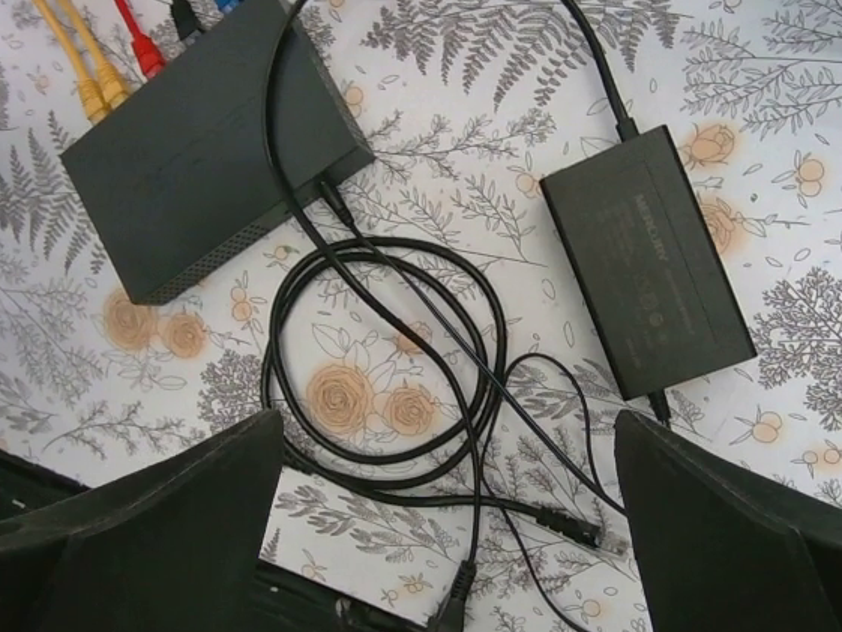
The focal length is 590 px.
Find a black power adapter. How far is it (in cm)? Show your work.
Position in the image: (647, 258)
Edges: (602, 152), (691, 378)
Apparent span = √((691 - 602)² + (378 - 152)²) = 243 px
True span ≈ 10.3 cm
Depth = focal length · true span / apparent span = 590 · 10.3 / 243 = 25.0 cm
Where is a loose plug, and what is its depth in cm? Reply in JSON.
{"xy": [580, 527], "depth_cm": 29.4}
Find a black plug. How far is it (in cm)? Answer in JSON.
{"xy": [183, 12], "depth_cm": 32.0}
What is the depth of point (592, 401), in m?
0.29
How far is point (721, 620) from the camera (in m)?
0.09
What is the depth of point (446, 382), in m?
0.31
